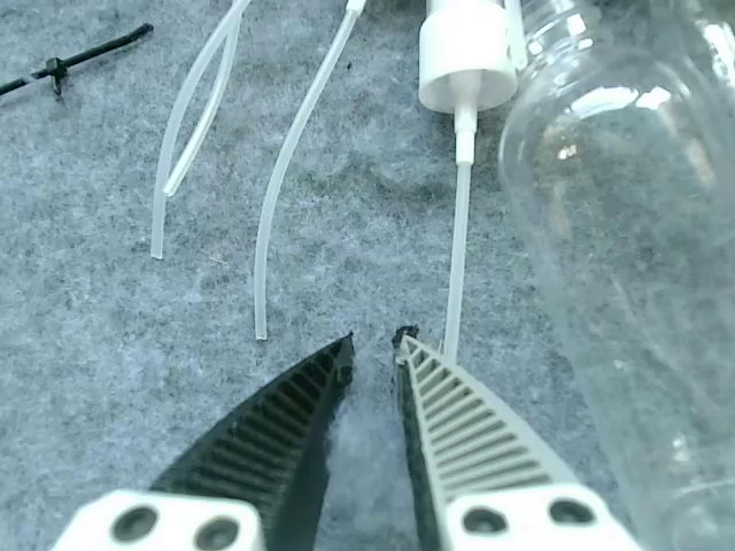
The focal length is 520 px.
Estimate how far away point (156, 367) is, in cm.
15.2
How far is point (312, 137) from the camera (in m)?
0.143
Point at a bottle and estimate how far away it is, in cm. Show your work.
Pixel: (618, 152)
Edges: (617, 30), (617, 478)
Apparent size = 478 - 30 = 448 px
Real size: about 10.8 cm
Distance from the camera = focal length * real size / apparent size = 520 * 10.8 / 448 = 12.5 cm
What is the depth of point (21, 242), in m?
0.165
